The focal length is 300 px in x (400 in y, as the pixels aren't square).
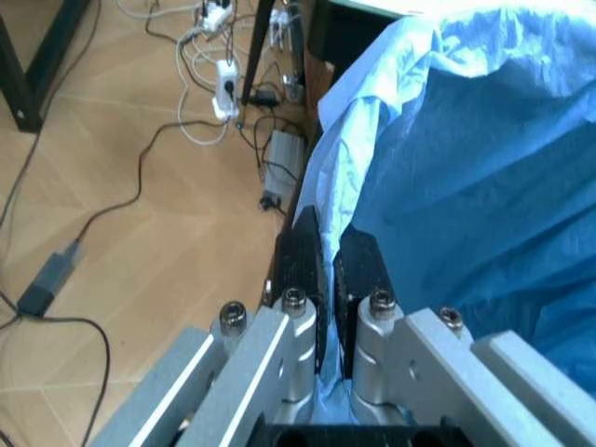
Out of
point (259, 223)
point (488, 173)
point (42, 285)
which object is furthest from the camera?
point (259, 223)

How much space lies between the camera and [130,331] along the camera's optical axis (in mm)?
809

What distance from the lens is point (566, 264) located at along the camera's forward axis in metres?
0.19

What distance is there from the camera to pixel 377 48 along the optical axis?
122 millimetres

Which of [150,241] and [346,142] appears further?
[150,241]

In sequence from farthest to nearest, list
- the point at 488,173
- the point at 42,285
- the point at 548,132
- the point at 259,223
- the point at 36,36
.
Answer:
the point at 36,36, the point at 259,223, the point at 42,285, the point at 488,173, the point at 548,132

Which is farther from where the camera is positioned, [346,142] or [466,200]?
[466,200]

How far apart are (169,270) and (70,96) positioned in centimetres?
68.8

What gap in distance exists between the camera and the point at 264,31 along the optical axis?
0.98 metres

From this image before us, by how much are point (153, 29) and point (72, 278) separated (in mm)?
1007

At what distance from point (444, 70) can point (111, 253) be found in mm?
985

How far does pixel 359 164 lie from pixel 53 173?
118.1 centimetres

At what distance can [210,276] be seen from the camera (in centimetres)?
94.0

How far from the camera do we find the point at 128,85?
1220 mm

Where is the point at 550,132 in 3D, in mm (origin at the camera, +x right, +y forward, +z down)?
(138, 164, -38)

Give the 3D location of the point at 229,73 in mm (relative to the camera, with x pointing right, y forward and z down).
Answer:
(-263, 1162, -443)

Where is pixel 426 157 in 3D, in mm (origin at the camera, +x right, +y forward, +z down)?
(78, 183, -31)

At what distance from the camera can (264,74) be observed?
1.47 meters

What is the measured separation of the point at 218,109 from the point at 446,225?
3.915ft

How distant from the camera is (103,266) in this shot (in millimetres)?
867

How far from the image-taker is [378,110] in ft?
0.34

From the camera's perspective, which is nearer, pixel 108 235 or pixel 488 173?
pixel 488 173

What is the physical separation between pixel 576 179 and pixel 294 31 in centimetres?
152.1
